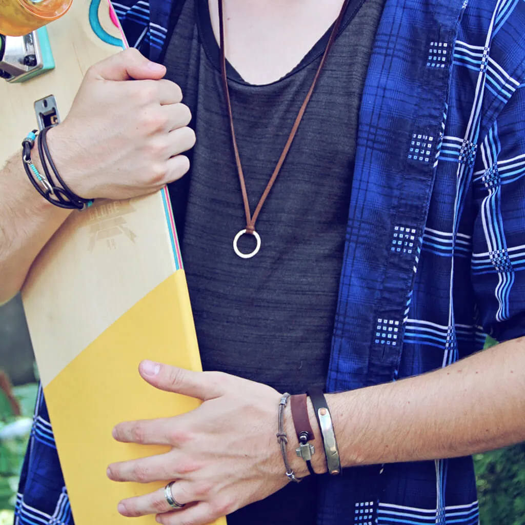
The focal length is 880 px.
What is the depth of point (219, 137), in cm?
73.9
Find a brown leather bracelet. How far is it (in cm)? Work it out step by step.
Position in the image: (302, 428)
Edges: (297, 395), (310, 473)
Size in pixels = sqrt((310 - 297)**2 + (473 - 395)**2) = 79 px
True size ~ 6.0 cm
Distance from the camera = focal length * true size / size in pixels = 880 * 6.0 / 79 = 66.8 cm
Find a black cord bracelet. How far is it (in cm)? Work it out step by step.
Position in the image: (46, 178)
Edges: (25, 138), (71, 208)
Size in pixels = sqrt((71 - 25)**2 + (208 - 138)**2) = 84 px
True size ~ 6.9 cm
Distance from the camera = focal length * true size / size in pixels = 880 * 6.9 / 84 = 72.3 cm
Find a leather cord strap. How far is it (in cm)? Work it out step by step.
Position in the image: (325, 430)
Edges: (315, 388), (337, 473)
Size in pixels = sqrt((337 - 315)**2 + (473 - 388)**2) = 88 px
True size ~ 6.6 cm
Distance from the camera = focal length * true size / size in pixels = 880 * 6.6 / 88 = 66.0 cm
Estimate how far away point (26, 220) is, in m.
0.725
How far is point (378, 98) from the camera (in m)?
0.704
